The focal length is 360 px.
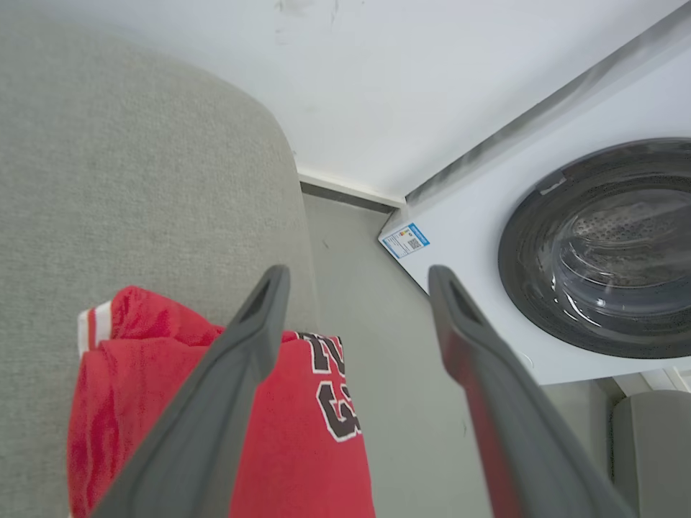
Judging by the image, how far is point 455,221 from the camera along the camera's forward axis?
776 millimetres

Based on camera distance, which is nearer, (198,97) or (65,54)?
(65,54)

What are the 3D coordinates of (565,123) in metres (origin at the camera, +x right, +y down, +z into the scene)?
(0.370, -0.229, 0.577)

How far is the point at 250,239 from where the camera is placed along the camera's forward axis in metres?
0.295

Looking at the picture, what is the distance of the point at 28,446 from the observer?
0.163 m

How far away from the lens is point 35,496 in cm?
15.8

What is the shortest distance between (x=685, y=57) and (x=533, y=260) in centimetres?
39.8

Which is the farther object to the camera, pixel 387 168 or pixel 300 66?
pixel 387 168

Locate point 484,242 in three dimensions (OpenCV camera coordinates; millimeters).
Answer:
(311, -37, 782)

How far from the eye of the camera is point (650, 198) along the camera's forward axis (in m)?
0.568

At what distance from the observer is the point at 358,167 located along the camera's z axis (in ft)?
2.533

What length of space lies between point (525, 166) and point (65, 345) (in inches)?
27.54

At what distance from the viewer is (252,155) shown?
1.124 feet

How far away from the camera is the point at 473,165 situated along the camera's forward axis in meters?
0.728

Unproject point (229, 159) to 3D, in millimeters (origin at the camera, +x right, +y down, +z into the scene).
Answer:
(-104, -90, 317)

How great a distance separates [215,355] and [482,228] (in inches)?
30.27

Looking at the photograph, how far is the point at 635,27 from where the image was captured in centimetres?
54.6

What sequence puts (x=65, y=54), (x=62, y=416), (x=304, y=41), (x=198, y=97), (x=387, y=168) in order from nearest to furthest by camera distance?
1. (x=62, y=416)
2. (x=65, y=54)
3. (x=198, y=97)
4. (x=304, y=41)
5. (x=387, y=168)

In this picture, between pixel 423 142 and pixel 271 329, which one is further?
pixel 423 142

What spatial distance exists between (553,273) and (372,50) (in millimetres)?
551

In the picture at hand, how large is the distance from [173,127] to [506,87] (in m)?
0.591

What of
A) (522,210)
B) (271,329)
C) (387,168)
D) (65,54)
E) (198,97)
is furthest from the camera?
(387,168)

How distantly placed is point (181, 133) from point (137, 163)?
0.179ft
